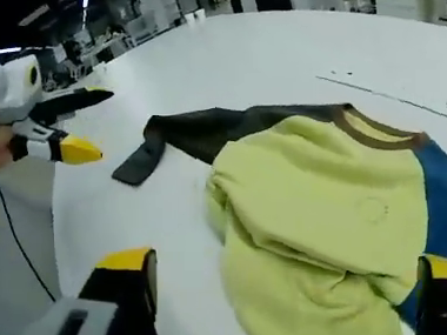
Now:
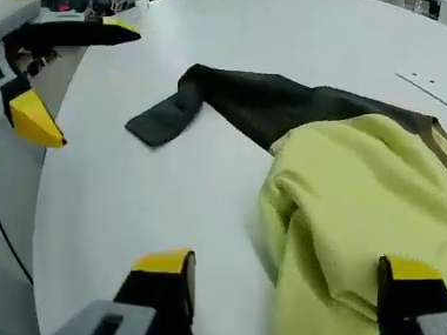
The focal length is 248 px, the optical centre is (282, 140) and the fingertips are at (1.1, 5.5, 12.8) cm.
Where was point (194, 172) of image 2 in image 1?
[166, 195]
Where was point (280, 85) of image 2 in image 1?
[216, 115]
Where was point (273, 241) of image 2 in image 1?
[218, 221]
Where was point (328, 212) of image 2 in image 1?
[251, 194]
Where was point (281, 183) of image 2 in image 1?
[215, 181]
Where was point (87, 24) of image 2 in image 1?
[76, 94]
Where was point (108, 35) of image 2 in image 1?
[93, 98]
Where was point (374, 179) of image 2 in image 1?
[289, 164]
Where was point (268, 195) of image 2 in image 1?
[209, 191]
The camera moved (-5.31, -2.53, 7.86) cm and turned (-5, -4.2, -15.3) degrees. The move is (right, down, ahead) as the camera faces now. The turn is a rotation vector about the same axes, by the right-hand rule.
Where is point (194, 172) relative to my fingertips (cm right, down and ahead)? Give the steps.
In image 1: (166, 195)
Lens distortion: large, but it has little effect on this depth
Without the rotation = (166, 195) rotated by (5, 4.2, 15.3) degrees = (181, 143)
Parallax in y = 143 - 172 = -29 px
Pixels from centre = 143 - 140 = 3 px
Depth = (focal length · move down - pixels from centre · move ahead) / parallax = (248 · (-2.53) - 3 · 7.86) / (-29) = (-627.44 - 23.58) / (-29) = -651.02 / (-29) = 22.4 cm
Right of the camera ≈ -8.3 cm
Down from the camera ≈ 3.0 cm
From the fingertips = (right, down, depth) - fingertips = (-8.3, 3.0, 22.4) - (1.1, 5.5, 12.8) = (-9.4, -2.5, 9.6) cm
If I closed now, would that point be between the fingertips? no
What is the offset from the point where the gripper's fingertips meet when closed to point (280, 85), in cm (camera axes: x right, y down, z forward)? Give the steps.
In image 1: (216, 115)
Lens distortion: small
Without the rotation = (216, 115) rotated by (5, 4.2, 15.3) degrees = (246, 79)
Parallax in x = 246 - 280 = -34 px
Pixels from centre = 246 - 282 = -36 px
Depth = (focal length · move right - pixels from centre · move ahead) / parallax = (248 · (-5.31) - (-36) · 7.86) / (-34) = (-1316.88 - (-282.96)) / (-34) = -1033.92 / (-34) = 30.4 cm
Right of the camera = (x - centre x) · depth / focal length = (280 - 282) · 30.4 / 248 = -0.2 cm
Down from the camera = (y - centre y) · depth / focal length = (85 - 140) · 30.4 / 248 = -6.7 cm
From the fingertips = (right, down, depth) - fingertips = (-0.2, -6.7, 30.4) - (1.1, 5.5, 12.8) = (-1.3, -12.2, 17.6) cm
If I closed now, would that point be between the fingertips? no
